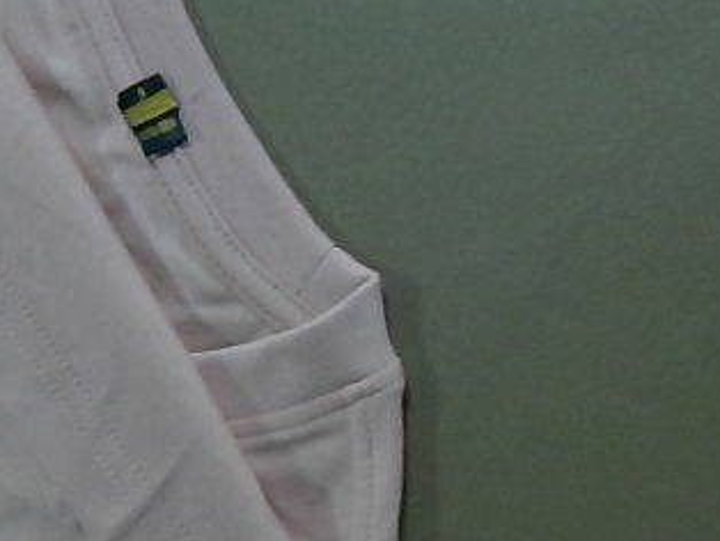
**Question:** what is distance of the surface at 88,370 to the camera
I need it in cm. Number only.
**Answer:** 24.8

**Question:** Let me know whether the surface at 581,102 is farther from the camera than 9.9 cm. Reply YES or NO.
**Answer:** YES

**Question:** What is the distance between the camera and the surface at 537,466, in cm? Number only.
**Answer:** 22.2

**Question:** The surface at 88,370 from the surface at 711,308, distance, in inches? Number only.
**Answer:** 5.5

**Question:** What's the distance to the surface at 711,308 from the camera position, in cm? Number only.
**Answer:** 21.3

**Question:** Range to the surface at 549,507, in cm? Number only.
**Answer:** 22.1

